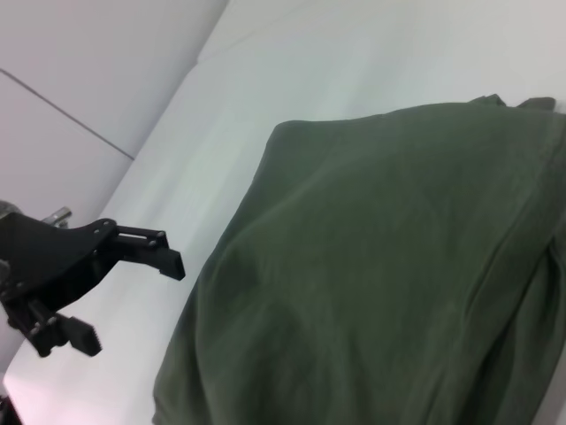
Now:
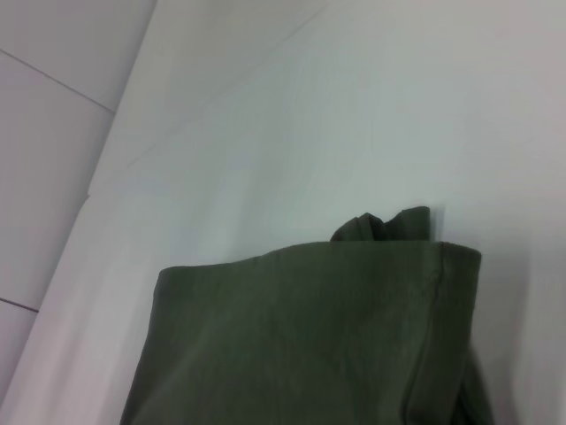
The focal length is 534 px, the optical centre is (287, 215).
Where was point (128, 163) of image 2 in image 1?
[242, 36]
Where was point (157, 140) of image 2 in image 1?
[276, 17]
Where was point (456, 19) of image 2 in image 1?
out of view
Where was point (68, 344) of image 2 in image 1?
[163, 187]
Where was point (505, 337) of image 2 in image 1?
out of view
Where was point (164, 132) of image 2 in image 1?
[284, 10]
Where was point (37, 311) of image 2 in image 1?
[133, 158]
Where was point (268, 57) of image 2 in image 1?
out of view
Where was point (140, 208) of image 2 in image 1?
[249, 78]
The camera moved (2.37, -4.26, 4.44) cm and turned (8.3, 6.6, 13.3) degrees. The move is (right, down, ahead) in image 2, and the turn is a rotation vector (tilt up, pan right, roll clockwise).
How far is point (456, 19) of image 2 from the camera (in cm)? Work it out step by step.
Match in image 1: out of view, so can't triangulate
Depth ~ 32.8 cm
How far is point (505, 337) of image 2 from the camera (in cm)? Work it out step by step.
Match in image 1: out of view, so can't triangulate
Depth ~ 21.4 cm
